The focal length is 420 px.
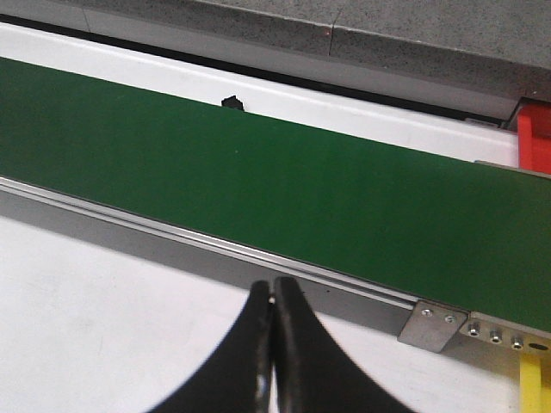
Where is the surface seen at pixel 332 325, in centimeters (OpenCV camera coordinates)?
(5.0, 10.8, 35.5)

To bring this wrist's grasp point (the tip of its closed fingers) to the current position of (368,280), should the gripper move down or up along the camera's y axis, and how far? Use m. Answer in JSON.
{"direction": "down", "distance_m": 0.028}

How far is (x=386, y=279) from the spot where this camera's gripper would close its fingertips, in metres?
0.205

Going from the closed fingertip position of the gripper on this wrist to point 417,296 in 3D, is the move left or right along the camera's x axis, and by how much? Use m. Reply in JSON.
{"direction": "right", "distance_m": 0.098}

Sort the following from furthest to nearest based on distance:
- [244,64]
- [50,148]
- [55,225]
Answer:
1. [244,64]
2. [55,225]
3. [50,148]

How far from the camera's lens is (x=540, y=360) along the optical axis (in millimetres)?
306

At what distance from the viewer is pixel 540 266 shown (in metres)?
0.314

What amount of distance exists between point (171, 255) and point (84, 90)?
198mm

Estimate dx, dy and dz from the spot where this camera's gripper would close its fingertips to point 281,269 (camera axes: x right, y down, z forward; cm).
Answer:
(0.4, 2.4, 20.7)

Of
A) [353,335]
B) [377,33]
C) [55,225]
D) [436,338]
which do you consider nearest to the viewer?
[436,338]

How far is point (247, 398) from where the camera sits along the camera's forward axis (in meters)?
0.063

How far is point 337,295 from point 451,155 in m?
0.227

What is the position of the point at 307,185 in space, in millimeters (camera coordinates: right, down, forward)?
(30, -9, 360)

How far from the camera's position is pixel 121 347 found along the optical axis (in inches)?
13.40

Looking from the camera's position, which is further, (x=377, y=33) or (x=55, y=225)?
(x=377, y=33)

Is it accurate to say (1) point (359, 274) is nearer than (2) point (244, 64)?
Yes

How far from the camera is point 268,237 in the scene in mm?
325

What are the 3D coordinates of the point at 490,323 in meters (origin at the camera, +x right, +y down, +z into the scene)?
(0.145, 0.085, 0.286)

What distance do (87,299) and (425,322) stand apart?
0.906 feet

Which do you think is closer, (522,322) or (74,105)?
(522,322)

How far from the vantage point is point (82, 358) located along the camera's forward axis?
13.18 inches

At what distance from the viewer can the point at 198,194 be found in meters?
0.352

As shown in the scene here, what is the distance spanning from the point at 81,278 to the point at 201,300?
11.1 cm

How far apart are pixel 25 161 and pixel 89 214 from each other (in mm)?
85

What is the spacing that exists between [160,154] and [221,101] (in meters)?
0.175

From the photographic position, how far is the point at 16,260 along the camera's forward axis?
1.287 feet

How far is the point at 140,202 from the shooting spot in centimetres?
34.5
